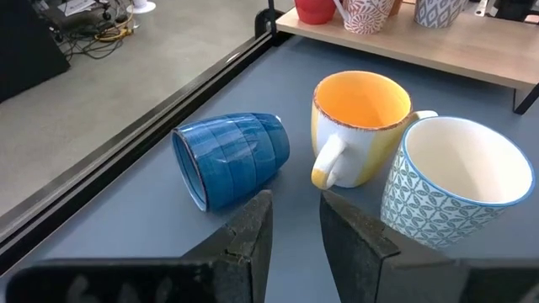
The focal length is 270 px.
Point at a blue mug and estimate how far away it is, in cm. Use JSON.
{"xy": [232, 160], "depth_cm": 23.8}
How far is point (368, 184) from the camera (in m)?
0.30
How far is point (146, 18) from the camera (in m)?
2.91
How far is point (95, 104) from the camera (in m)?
1.94
